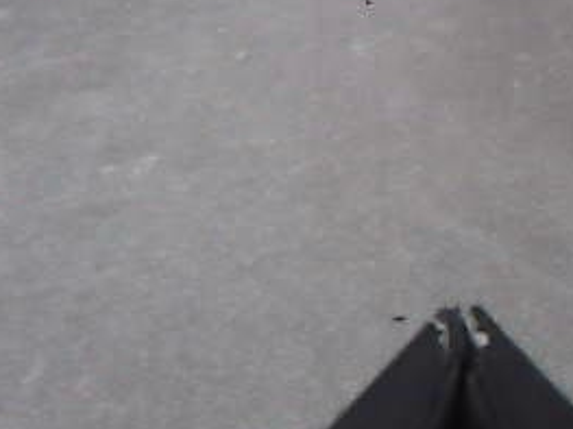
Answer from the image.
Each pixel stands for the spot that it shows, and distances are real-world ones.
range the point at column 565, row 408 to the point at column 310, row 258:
24.5 centimetres
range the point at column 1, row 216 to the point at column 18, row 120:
7.5 centimetres
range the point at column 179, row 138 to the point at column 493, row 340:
32.1 centimetres
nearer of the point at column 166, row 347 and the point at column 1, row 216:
the point at column 166, row 347
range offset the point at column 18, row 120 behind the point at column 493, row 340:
35.3 centimetres
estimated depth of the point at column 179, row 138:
42.7 centimetres
